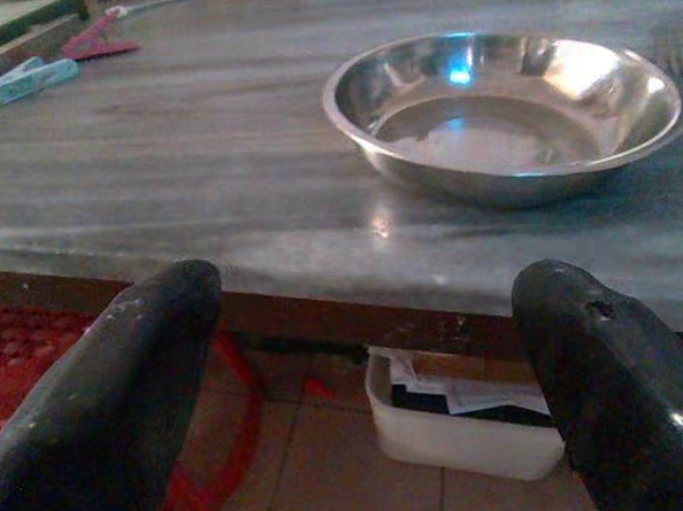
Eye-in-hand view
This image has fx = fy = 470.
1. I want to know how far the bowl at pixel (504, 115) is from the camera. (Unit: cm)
23.3 cm.
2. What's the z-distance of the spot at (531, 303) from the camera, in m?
0.092 m.
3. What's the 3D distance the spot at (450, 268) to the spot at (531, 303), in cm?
7.4 cm.
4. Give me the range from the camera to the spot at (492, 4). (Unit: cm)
38.6 cm.
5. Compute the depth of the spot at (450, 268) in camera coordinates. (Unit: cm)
16.6 cm.
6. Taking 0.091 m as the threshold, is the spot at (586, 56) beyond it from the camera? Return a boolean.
True
